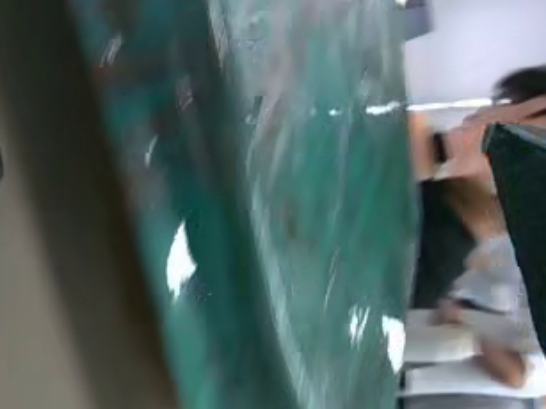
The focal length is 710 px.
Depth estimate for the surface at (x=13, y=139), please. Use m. The camera is 0.110 meters from the surface at (x=13, y=139).
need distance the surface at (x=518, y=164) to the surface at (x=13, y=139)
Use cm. My estimate is 7.6 centimeters.
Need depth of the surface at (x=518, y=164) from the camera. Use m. Roughly 0.100 meters from the viewpoint.
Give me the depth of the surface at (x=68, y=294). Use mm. Roughly 125 millimeters from the viewpoint.
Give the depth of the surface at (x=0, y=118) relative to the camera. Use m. Roughly 0.108 meters from the viewpoint.
